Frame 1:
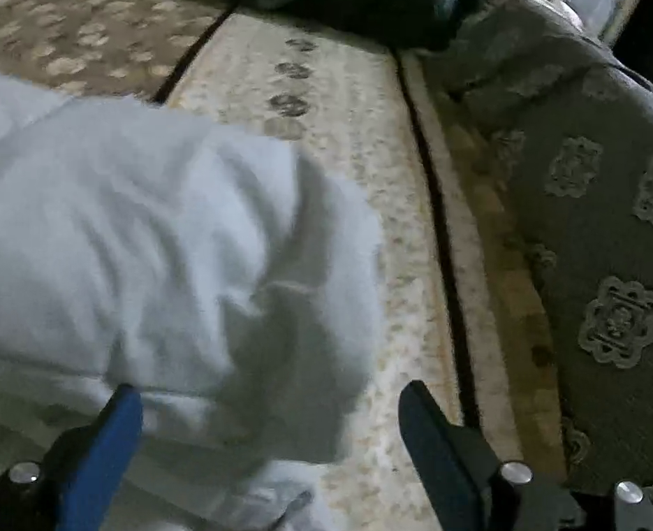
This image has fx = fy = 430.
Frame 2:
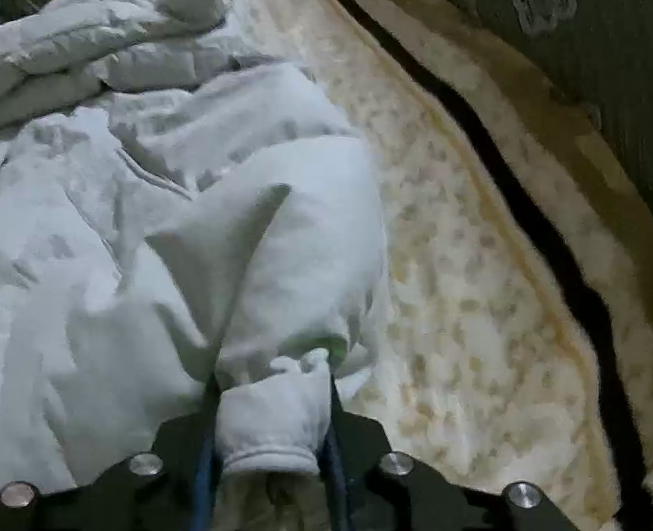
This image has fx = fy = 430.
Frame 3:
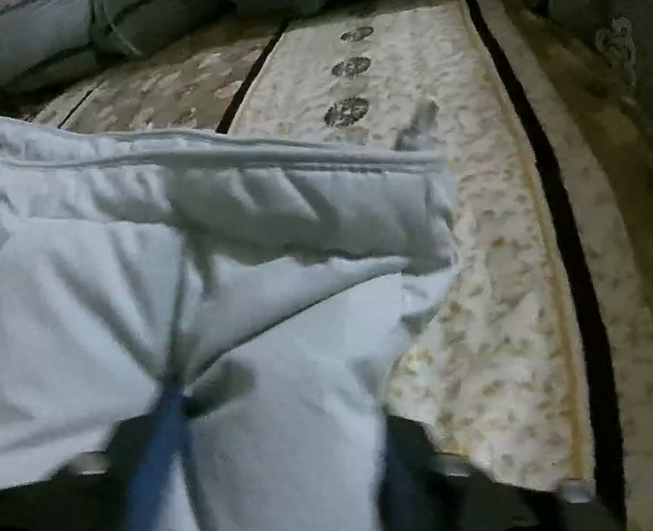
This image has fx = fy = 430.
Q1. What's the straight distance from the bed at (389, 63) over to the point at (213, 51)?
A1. around 33.2 centimetres

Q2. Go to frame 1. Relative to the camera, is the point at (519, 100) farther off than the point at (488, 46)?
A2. no

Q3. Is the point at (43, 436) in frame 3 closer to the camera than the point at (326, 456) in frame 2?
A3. no

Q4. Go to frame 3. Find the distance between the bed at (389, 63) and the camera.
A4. around 43.5 centimetres

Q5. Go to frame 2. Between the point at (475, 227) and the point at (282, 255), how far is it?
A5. around 11.9 centimetres

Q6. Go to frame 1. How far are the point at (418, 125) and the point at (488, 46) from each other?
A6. around 23.0 centimetres

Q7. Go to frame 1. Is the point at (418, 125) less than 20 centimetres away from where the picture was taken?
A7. no

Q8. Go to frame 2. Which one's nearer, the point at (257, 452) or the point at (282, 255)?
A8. the point at (257, 452)

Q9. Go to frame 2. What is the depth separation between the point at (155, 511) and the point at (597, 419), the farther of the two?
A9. around 7.6 centimetres

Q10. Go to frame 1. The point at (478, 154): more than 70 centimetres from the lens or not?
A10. no

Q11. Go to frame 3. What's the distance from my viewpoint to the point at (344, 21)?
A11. around 56.8 centimetres

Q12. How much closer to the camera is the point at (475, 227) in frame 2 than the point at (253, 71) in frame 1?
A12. 29.8 centimetres

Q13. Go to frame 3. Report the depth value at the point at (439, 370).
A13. around 20.8 centimetres

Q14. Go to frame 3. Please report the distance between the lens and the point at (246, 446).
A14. around 11.0 centimetres

